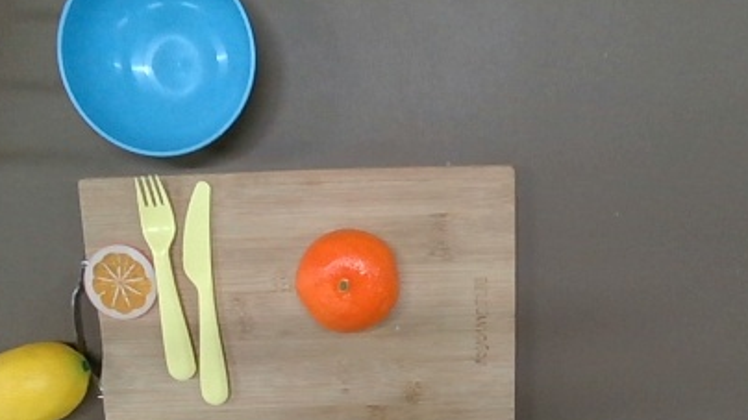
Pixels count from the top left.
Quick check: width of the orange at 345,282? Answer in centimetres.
7.2 centimetres

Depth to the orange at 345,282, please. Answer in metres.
0.496 metres

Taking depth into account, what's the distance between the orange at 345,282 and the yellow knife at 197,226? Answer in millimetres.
131 millimetres

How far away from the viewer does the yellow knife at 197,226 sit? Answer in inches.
21.3 inches

